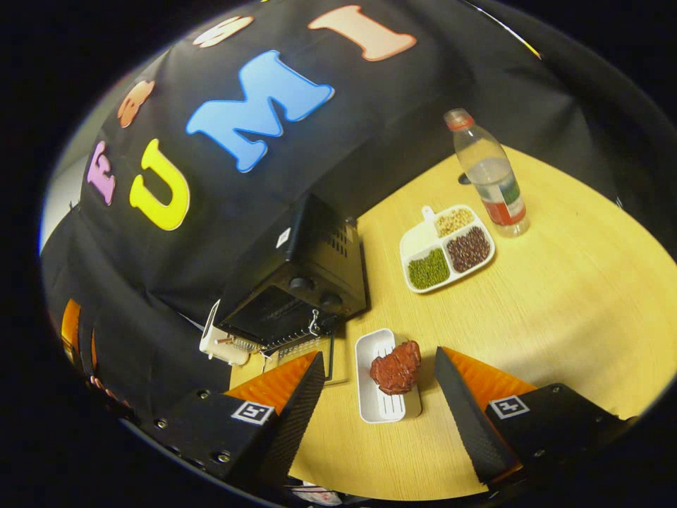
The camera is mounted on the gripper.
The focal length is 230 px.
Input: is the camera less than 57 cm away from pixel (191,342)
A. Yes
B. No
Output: B
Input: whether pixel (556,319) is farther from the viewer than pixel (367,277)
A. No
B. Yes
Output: A
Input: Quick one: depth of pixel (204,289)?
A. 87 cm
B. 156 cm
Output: A
